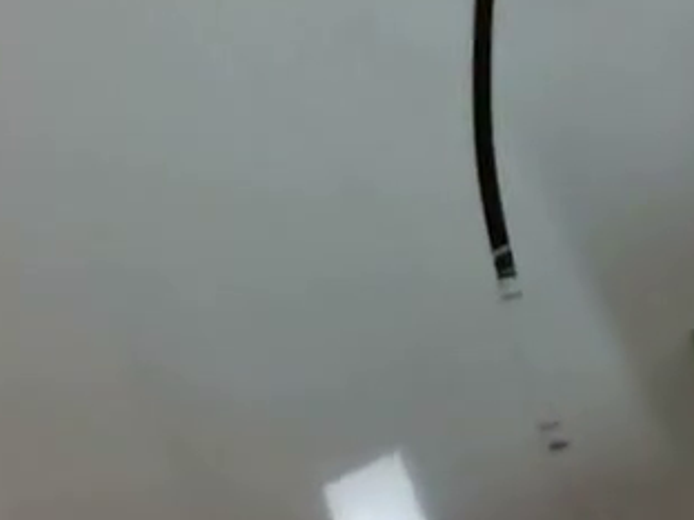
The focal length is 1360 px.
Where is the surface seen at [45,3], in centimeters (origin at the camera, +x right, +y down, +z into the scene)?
(-3.1, -2.7, 14.3)

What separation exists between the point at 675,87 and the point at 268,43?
4.7 centimetres

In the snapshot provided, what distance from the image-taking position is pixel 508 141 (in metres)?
0.152

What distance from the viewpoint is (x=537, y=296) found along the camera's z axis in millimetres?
150

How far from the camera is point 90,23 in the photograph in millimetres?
143

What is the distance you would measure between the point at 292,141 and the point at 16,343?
36mm

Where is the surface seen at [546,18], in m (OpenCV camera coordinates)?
(0.023, -0.027, 0.155)

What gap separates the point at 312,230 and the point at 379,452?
0.081ft

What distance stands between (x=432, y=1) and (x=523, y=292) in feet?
0.112

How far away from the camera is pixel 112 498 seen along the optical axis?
13.7 cm

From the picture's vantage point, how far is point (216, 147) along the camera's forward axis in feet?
0.474

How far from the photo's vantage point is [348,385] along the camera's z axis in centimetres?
14.4

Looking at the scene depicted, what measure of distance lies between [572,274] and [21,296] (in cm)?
6.0

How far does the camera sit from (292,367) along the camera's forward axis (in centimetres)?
14.3

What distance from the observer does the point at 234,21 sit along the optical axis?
0.147 m

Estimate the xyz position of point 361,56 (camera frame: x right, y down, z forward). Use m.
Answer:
(0.002, -0.022, 0.149)

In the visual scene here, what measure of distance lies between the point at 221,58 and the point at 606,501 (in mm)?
63

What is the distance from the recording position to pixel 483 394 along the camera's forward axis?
0.483ft
